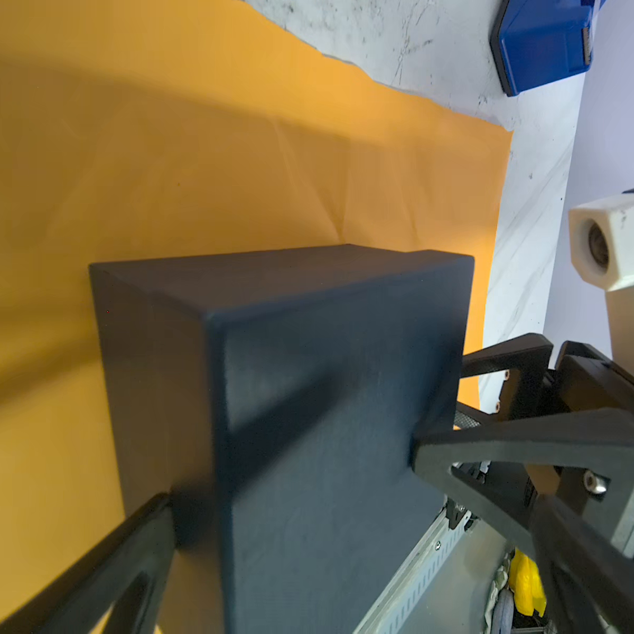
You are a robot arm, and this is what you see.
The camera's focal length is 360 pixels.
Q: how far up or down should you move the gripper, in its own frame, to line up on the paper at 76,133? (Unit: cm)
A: up: 8.5 centimetres
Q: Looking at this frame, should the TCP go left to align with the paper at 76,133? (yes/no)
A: yes
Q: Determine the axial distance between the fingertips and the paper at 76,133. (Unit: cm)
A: approx. 5.8 centimetres
